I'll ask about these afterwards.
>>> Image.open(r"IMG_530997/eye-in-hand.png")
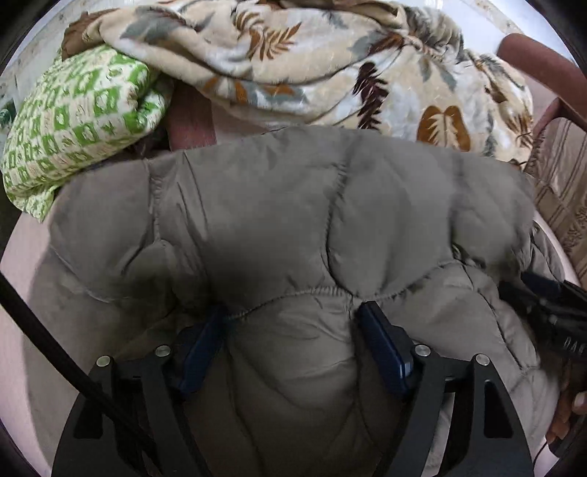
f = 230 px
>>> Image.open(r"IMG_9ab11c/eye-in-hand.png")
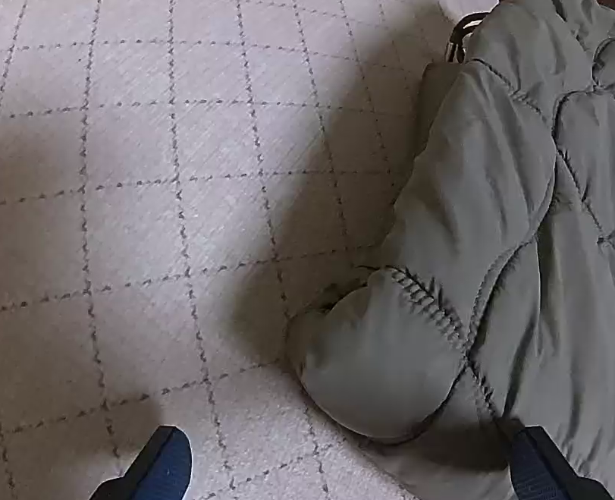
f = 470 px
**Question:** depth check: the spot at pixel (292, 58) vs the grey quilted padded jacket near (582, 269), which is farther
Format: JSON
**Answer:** {"answer": "spot at pixel (292, 58)"}

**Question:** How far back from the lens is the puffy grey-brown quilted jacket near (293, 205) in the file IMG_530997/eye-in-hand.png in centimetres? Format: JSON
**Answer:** {"answer_cm": 11.8}

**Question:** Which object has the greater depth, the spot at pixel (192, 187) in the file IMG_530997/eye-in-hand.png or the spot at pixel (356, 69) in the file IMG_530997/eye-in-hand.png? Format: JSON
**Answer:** {"answer": "spot at pixel (356, 69) in the file IMG_530997/eye-in-hand.png"}

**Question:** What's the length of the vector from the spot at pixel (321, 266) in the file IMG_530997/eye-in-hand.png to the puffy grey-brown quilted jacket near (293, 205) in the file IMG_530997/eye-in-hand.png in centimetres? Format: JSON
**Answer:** {"answer_cm": 3.6}

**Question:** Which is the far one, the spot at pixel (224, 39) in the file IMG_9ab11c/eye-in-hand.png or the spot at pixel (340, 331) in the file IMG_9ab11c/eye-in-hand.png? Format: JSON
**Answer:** {"answer": "spot at pixel (224, 39) in the file IMG_9ab11c/eye-in-hand.png"}

